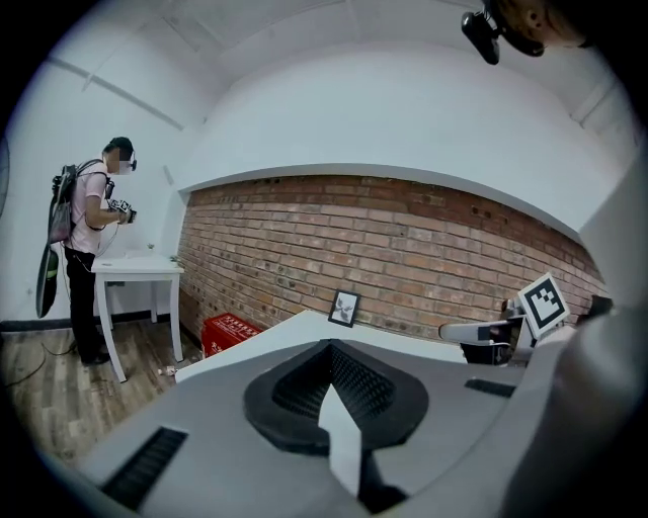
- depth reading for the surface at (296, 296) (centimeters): 76.4
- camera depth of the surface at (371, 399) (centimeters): 6.2
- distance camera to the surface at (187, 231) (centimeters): 120.2
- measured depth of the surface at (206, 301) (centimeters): 101.8
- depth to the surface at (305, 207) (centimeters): 78.8
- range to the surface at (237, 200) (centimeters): 97.1
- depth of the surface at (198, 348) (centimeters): 102.9
